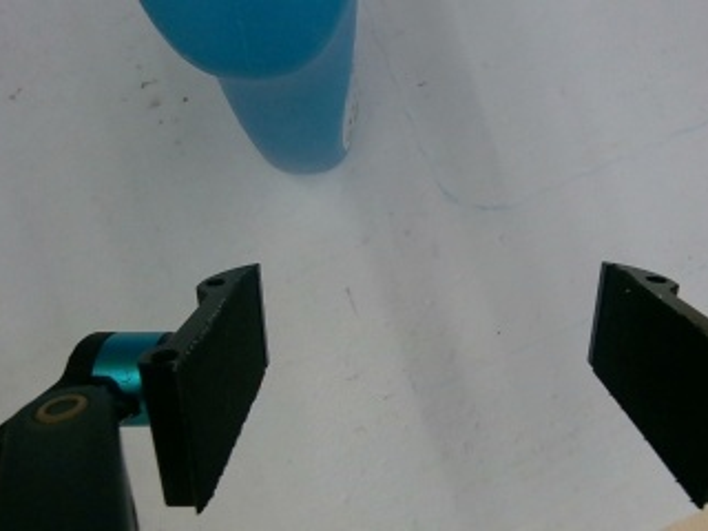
Estimate how far the point at <34, 259> lies from the point at <335, 428> in the physical scene. (Unit: cm) Roughly is fine.
17
What's the distance between the point at <667, 149> and the point at <547, 463>? (Unit: cm) Roughly is fine.
18
Along the viewing direction, how far away is the point at <85, 56>? (Unit: cm) Roughly is fine.
24
What is the distance between the camera and the point at <667, 149>? (Unit: cm) Roughly is fine.
25
I need to know: is the point at <9, 375> over 12cm from the camera? Answer yes or no.
yes
